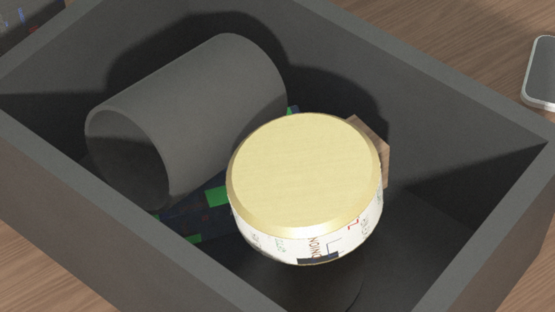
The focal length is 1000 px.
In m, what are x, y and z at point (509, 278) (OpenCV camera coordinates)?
(0.139, 0.073, 0.598)

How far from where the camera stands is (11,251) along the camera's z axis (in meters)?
0.652

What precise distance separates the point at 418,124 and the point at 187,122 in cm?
15.1

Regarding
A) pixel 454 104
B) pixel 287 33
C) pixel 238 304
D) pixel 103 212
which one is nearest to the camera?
pixel 238 304

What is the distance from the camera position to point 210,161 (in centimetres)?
57.3

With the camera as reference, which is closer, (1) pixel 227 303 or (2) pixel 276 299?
(1) pixel 227 303

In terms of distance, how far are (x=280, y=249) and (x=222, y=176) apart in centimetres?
11.4

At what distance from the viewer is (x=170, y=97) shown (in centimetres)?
56.2

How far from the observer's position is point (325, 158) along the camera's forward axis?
0.543 m

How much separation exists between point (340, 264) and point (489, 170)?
111 mm

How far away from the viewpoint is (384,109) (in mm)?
633

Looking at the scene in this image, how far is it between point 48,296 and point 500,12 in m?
0.408

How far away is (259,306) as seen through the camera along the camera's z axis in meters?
0.490

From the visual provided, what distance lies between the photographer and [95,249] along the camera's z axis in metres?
0.576

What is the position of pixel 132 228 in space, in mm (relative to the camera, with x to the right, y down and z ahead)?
(-75, 37, 518)

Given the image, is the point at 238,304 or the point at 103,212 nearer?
the point at 238,304

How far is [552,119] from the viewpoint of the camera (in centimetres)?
71.6
